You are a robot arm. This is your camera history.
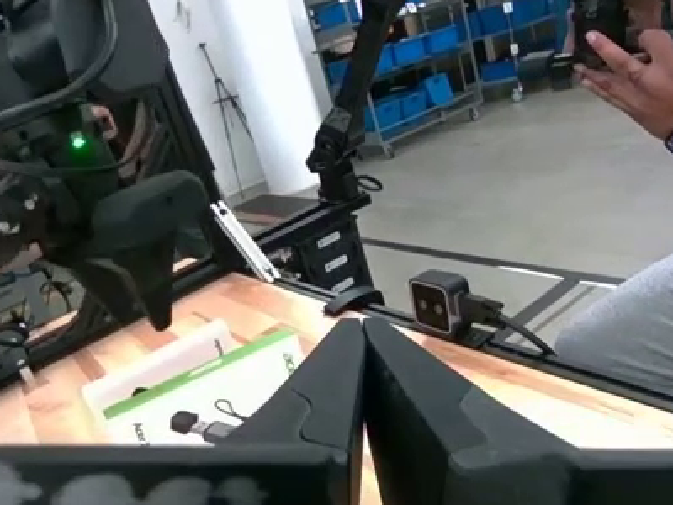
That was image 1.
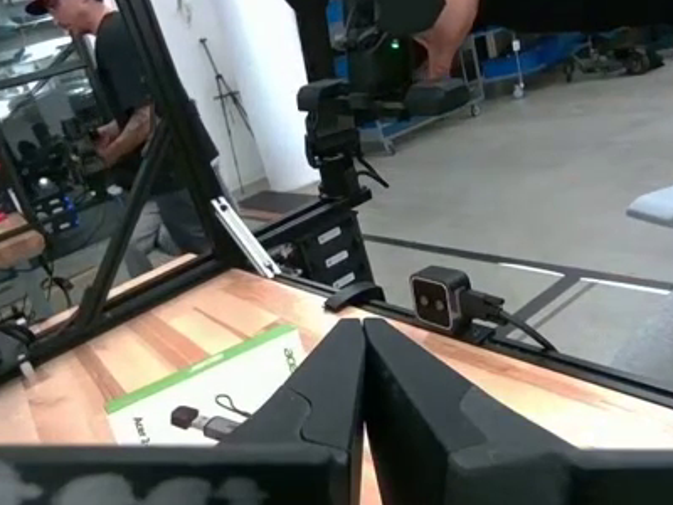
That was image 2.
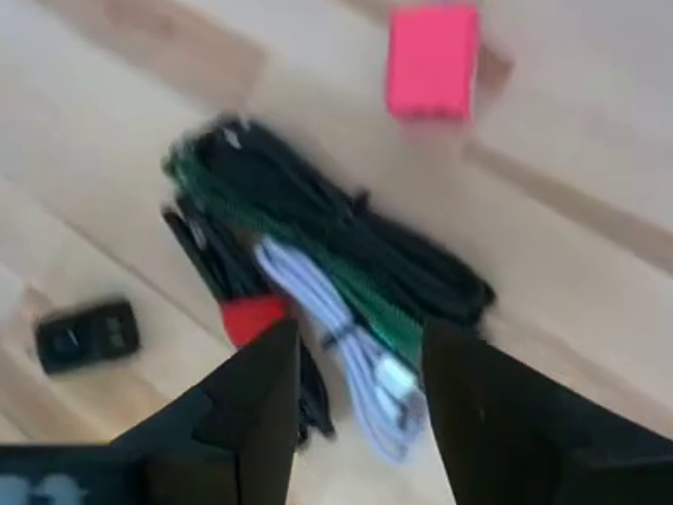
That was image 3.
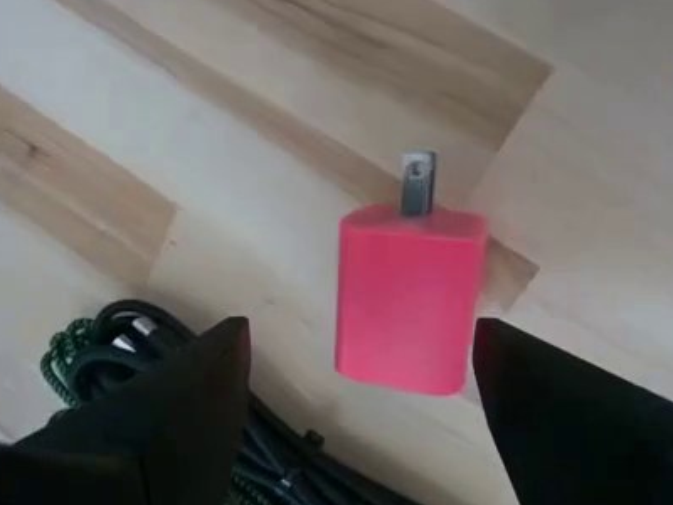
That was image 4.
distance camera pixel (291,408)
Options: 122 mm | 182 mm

182 mm

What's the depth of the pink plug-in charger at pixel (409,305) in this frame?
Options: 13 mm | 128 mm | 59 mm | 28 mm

128 mm

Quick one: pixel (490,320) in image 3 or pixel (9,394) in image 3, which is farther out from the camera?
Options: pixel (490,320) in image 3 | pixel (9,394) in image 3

pixel (9,394) in image 3

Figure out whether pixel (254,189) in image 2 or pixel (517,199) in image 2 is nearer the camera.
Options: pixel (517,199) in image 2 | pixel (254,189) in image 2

pixel (517,199) in image 2

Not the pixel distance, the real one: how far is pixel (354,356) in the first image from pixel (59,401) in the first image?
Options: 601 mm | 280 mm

601 mm

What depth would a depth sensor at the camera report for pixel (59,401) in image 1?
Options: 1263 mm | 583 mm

583 mm

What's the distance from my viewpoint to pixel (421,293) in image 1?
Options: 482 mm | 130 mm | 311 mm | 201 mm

482 mm

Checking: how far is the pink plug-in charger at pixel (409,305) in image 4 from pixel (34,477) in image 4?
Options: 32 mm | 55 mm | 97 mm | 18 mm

97 mm

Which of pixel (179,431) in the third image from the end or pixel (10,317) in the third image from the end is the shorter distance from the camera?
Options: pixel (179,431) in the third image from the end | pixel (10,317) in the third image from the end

pixel (179,431) in the third image from the end

